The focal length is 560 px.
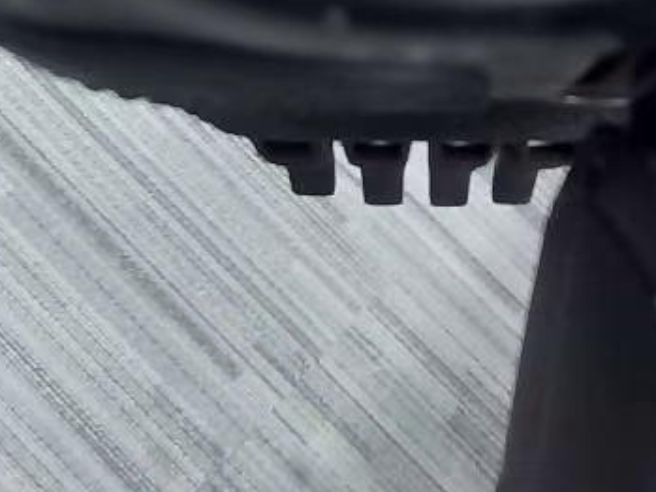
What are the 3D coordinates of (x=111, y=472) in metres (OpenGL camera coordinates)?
(-0.204, -0.218, -0.600)

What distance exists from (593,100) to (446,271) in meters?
0.683

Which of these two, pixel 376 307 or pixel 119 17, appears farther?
pixel 376 307

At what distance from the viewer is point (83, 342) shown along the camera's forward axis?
0.625 m

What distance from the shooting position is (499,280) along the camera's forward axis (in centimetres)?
74.1

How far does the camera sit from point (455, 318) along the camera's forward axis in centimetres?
71.2

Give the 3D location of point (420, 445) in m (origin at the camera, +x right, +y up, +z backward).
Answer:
(0.109, -0.234, -0.661)

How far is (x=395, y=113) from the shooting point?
0.234ft

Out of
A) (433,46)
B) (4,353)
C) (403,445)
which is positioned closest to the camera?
(433,46)

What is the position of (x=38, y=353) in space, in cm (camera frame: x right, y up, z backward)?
(-28.0, -10.5, -61.5)

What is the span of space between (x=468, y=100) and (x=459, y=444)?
0.673m

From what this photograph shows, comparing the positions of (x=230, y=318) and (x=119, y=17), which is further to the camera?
(x=230, y=318)

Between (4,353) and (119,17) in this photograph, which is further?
(4,353)

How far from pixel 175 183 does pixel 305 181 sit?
1.832 ft

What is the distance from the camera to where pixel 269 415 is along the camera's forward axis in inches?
25.20

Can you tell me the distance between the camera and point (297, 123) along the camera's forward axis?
81mm

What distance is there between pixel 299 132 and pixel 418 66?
0.122 feet

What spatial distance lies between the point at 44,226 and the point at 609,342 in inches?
26.71

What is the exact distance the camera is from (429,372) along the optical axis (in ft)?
2.253

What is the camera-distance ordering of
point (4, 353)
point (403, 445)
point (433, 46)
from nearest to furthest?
point (433, 46) → point (4, 353) → point (403, 445)

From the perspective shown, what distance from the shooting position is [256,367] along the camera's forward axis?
65.1 centimetres

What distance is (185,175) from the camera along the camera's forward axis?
69.3 cm
